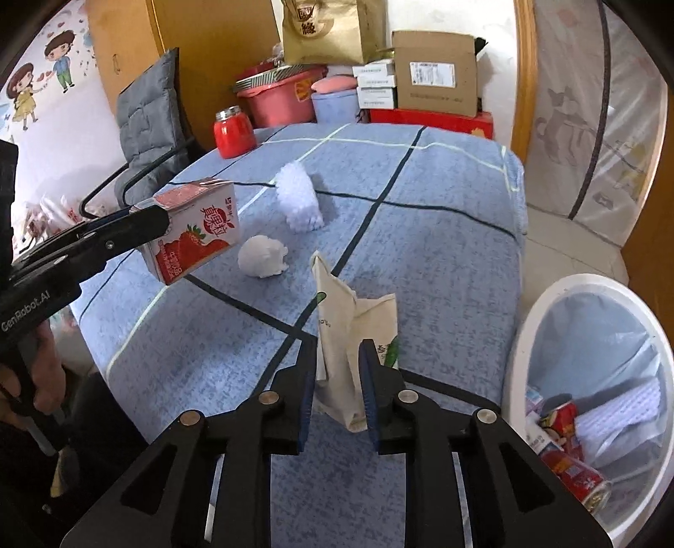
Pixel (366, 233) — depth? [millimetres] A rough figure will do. 227 millimeters
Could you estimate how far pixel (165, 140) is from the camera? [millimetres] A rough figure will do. 493 millimeters
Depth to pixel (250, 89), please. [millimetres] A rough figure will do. 663 millimeters
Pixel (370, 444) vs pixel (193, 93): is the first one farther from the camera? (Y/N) N
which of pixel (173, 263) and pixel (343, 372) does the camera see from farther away pixel (173, 263)
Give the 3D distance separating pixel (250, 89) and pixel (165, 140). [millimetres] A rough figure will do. 366 millimeters
